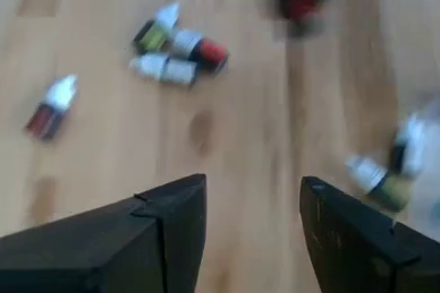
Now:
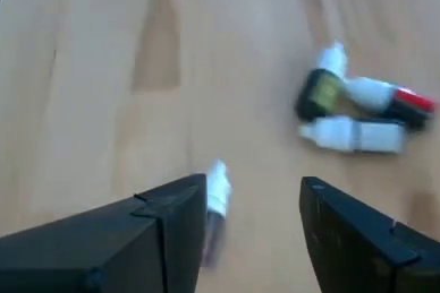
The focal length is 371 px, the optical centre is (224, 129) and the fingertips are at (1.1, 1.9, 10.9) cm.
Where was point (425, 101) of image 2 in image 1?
[218, 52]
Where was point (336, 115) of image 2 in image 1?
[157, 54]
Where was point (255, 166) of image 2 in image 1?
[98, 82]
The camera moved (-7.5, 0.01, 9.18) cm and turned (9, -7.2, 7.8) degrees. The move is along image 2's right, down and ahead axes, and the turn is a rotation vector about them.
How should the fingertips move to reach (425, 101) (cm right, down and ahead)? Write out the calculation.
Same point in image 1: (218, 52)
Lens distortion: small
With the camera's turn undone = (218, 52) rotated by (-9, 7.2, -7.8) degrees = (258, 109)
Disparity in x = 258 - 425 = -167 px
Pixels from centre = 258 - 224 = 34 px
Depth = (focal length * move right - pixels from centre * move ahead) / disparity = (371 * (-7.5) - 34 * 9.18) / (-167) = (-2782.5 - 312.12) / (-167) = -3094.62 / (-167) = 18.5 cm
Right of the camera = (x - centre x) * depth / focal length = (425 - 224) * 18.5 / 371 = 10.0 cm
Down from the camera = (y - centre y) * depth / focal length = (101 - 129) * 18.5 / 371 = -1.4 cm
From the fingertips = (right, down, depth) - fingertips = (10.0, -1.4, 18.5) - (1.1, 1.9, 10.9) = (8.9, -3.3, 7.6) cm
Would closing now pinch that exact spot? no
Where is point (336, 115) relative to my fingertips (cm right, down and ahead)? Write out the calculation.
Same point in image 1: (157, 54)
Lens distortion: small
With the camera's turn undone = (157, 54) rotated by (-9, 7.2, -7.8) degrees = (200, 120)
Disparity in x = 200 - 336 = -136 px
Pixels from centre = 200 - 224 = -24 px
Depth = (focal length * move right - pixels from centre * move ahead) / disparity = (371 * (-7.5) - (-24) * 9.18) / (-136) = (-2782.5 - (-220.32)) / (-136) = -2562.18 / (-136) = 18.8 cm
Right of the camera = (x - centre x) * depth / focal length = (336 - 224) * 18.8 / 371 = 5.7 cm
Down from the camera = (y - centre y) * depth / focal length = (115 - 129) * 18.8 / 371 = -0.7 cm
From the fingertips = (right, down, depth) - fingertips = (5.7, -0.7, 18.8) - (1.1, 1.9, 10.9) = (4.6, -2.6, 7.9) cm
Would closing now pinch that exact spot? no
